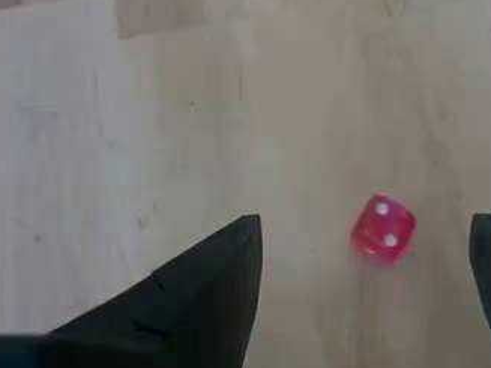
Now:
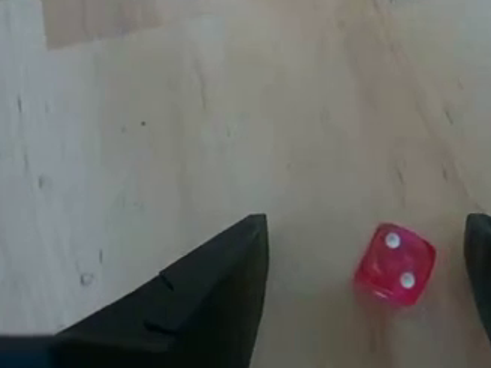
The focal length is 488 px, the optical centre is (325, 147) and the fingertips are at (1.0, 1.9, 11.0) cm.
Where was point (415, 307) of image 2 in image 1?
[395, 261]
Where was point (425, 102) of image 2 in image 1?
[423, 102]
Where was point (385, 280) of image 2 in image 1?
[373, 239]
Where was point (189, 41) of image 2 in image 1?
[231, 38]
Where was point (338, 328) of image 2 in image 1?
[333, 274]
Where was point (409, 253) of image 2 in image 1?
[394, 219]
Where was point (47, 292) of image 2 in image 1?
[113, 233]
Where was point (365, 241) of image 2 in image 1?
[360, 209]
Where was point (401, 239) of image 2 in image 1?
[389, 208]
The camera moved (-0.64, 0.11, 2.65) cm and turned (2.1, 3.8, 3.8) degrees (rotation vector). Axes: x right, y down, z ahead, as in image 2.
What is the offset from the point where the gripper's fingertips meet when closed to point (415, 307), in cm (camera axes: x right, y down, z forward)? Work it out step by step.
In image 1: (395, 261)
Lens distortion: small
With the camera's turn undone = (395, 261) rotated by (-2.1, -3.8, -3.8) degrees = (371, 275)
Disparity in x = 371 - 415 = -44 px
Pixels from centre = 371 - 325 = 46 px
Depth = (focal length * move right - pixels from centre * move ahead) / disparity = (488 * (-0.64) - 46 * 2.65) / (-44) = (-312.32 - 121.9) / (-44) = -434.22 / (-44) = 9.9 cm
Right of the camera = (x - centre x) * depth / focal length = (415 - 325) * 9.9 / 488 = 1.8 cm
Down from the camera = (y - centre y) * depth / focal length = (307 - 147) * 9.9 / 488 = 3.2 cm
From the fingertips = (right, down, depth) - fingertips = (1.8, 3.2, 9.9) - (1.0, 1.9, 11.0) = (0.8, 1.3, -1.1) cm
Between the fingers? yes
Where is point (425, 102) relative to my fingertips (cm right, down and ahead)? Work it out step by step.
In image 1: (423, 102)
Lens distortion: small
With the camera's turn undone = (423, 102) rotated by (-2.1, -3.8, -3.8) degrees = (387, 115)
Disparity in x = 387 - 425 = -38 px
Pixels from centre = 387 - 325 = 62 px
Depth = (focal length * move right - pixels from centre * move ahead) / disparity = (488 * (-0.64) - 62 * 2.65) / (-38) = (-312.32 - 164.3) / (-38) = -476.62 / (-38) = 12.5 cm
Right of the camera = (x - centre x) * depth / focal length = (425 - 325) * 12.5 / 488 = 2.6 cm
Down from the camera = (y - centre y) * depth / focal length = (102 - 147) * 12.5 / 488 = -1.2 cm
From the fingertips = (right, down, depth) - fingertips = (2.6, -1.2, 12.5) - (1.0, 1.9, 11.0) = (1.6, -3.1, 1.5) cm
Between the fingers? no
